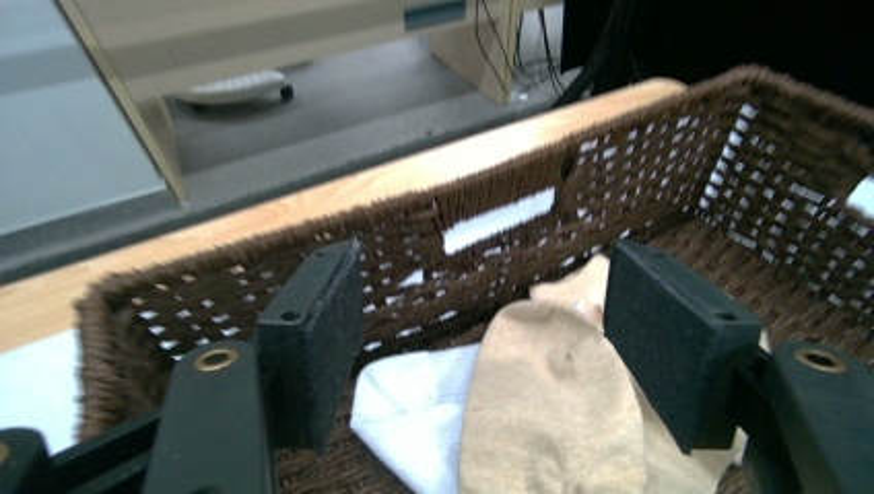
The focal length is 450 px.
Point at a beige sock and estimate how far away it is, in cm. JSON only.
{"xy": [553, 422], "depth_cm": 20.2}
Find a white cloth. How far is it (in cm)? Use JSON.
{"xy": [411, 385], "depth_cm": 24.5}
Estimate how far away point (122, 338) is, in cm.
16.6
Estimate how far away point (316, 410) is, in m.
0.07
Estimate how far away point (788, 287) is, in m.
0.30
